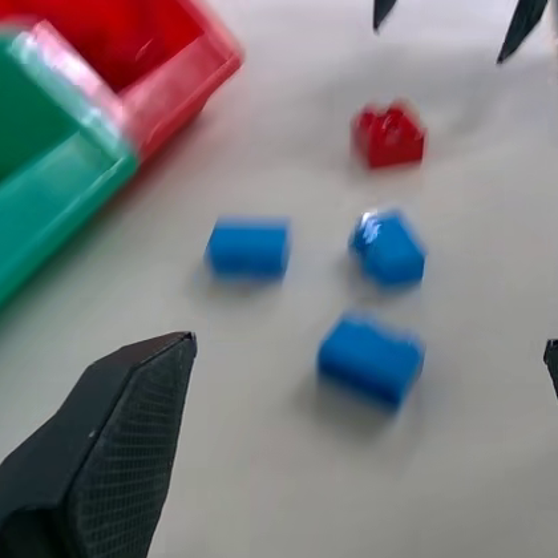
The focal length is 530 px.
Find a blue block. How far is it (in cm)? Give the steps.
Position in the image: (375, 359)
Edges: (325, 338), (416, 376)
Size in pixels = sqrt((416 - 325)^2 + (376 - 338)^2) = 99 px
Physical size ≈ 3.3 cm
Distance = focal length * physical size / size in pixels = 530 * 3.3 / 99 = 17.7 cm
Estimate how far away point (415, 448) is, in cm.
15.8
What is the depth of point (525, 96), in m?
0.32
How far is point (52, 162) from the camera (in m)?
0.21
